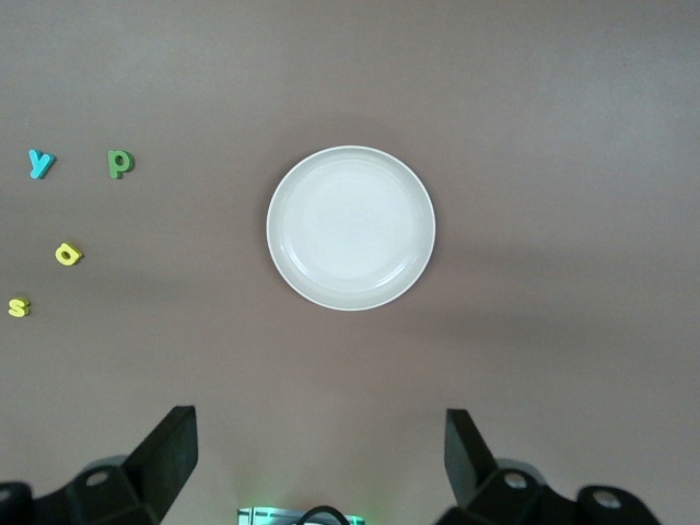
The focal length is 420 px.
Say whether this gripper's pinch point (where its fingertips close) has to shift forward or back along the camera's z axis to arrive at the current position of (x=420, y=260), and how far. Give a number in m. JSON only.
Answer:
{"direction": "forward", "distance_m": 0.350}

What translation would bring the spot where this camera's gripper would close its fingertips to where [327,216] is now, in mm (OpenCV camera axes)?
(-20, -118, 349)

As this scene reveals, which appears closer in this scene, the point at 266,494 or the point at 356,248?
the point at 356,248

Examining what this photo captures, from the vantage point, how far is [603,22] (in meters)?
0.460

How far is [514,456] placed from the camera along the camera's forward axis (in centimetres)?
61.9

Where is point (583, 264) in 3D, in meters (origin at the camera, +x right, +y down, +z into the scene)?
(0.294, 0.000, 0.537)

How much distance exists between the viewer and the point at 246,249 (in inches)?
20.83

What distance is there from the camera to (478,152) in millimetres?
497

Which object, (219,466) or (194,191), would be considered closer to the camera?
(194,191)

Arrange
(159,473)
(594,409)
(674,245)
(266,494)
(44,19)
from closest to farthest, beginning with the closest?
(159,473)
(44,19)
(674,245)
(594,409)
(266,494)

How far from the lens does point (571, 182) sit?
50.8cm

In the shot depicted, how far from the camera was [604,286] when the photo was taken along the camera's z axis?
0.546m

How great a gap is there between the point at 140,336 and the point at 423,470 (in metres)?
0.448

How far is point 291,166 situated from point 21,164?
31.9 cm

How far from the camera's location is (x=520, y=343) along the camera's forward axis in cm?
56.8

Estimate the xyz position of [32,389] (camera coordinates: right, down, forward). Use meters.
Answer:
(-0.447, 0.175, 0.584)

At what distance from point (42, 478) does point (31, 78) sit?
1.841ft

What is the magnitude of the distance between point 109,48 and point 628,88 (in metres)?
0.584

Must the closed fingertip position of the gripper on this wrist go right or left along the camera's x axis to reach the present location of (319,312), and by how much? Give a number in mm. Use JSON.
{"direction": "left", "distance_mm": 32}

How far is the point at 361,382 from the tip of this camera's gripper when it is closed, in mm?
433

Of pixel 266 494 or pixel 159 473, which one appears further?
pixel 266 494

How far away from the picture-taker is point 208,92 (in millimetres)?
475

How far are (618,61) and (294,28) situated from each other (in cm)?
36.3

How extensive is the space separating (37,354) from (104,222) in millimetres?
219

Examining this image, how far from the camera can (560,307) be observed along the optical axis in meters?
0.553

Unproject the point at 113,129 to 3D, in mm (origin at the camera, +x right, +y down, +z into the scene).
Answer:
(-277, -156, 486)

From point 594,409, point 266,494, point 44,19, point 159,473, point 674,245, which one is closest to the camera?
point 159,473
